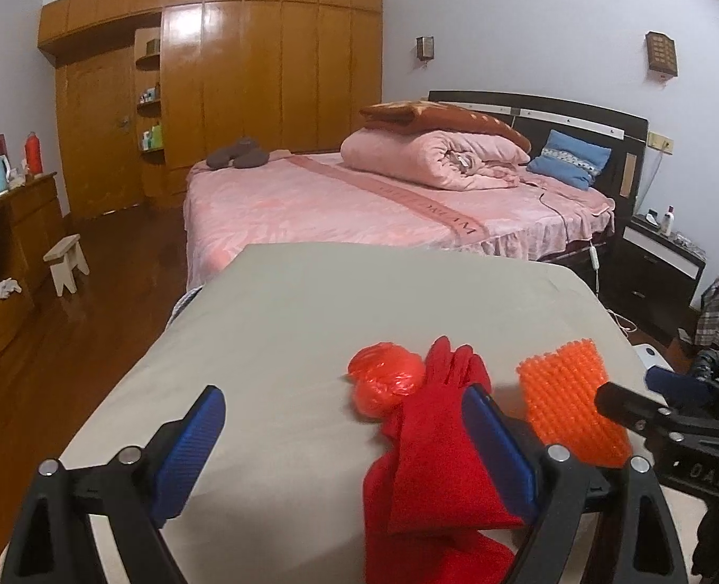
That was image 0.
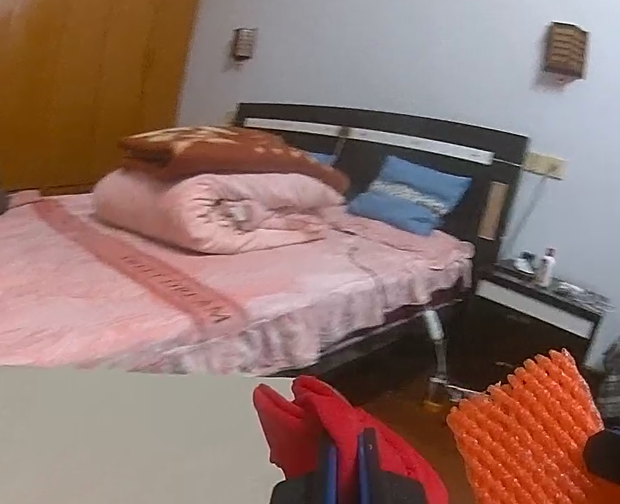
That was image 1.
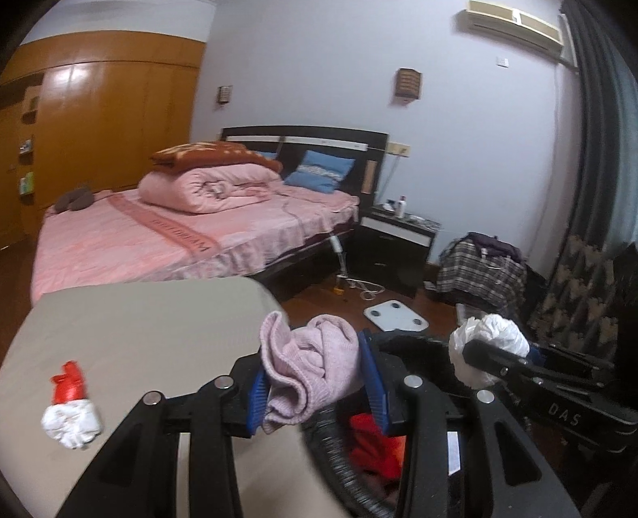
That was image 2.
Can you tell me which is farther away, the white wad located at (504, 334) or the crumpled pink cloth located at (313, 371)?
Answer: white wad
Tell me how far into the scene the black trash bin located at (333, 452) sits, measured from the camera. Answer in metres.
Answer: 0.18
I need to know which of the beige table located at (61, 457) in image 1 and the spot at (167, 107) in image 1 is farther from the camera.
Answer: spot at (167, 107) in image 1
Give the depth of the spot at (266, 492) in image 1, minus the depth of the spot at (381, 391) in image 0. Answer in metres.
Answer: 0.14
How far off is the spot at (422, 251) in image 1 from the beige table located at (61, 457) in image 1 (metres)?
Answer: 1.46
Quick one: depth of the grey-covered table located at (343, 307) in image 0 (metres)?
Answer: 0.36
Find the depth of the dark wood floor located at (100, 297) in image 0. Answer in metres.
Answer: 1.30
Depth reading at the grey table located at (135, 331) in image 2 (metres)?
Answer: 0.32
